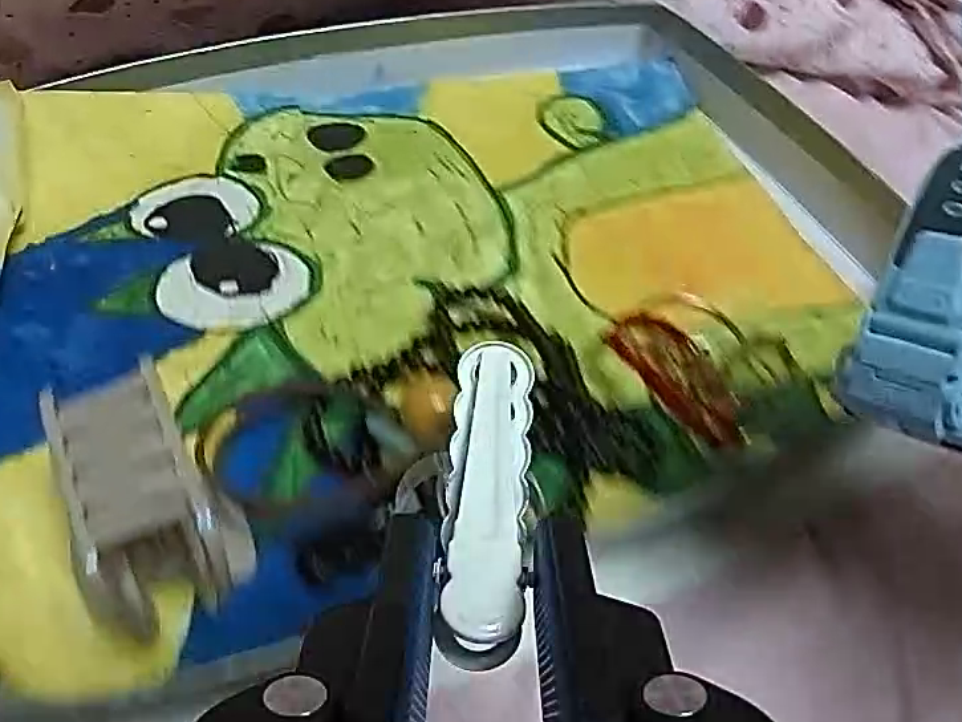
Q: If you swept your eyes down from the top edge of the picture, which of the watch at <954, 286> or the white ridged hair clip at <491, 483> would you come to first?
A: the watch
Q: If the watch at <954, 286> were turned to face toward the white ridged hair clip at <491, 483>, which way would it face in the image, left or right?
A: left
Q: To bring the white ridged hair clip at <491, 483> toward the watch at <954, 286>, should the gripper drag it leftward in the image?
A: no
